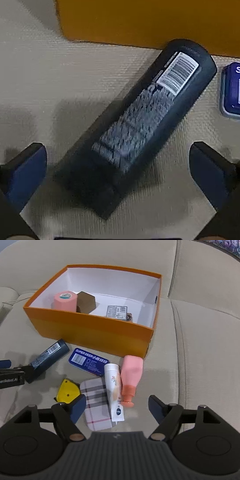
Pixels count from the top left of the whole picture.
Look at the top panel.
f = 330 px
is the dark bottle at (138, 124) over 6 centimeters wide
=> No
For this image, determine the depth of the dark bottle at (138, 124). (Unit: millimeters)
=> 196 millimeters
